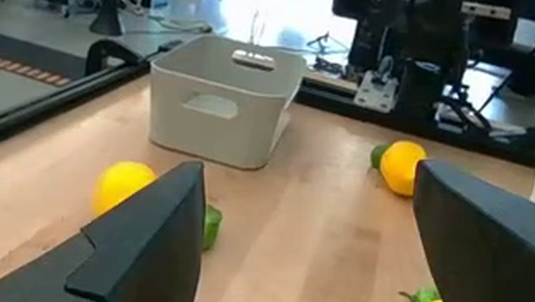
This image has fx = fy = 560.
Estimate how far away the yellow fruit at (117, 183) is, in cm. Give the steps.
Actual size ≈ 4.4 cm
Endpoints: (93, 199), (145, 165)
Apparent size = √((145 - 93)² + (199 - 165)²) = 62 px
Depth = focal length × actual size / apparent size = 560 × 4.4 / 62 = 39.7 cm
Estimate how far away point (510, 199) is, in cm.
8.6
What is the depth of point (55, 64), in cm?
341.1
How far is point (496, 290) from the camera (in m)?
0.077
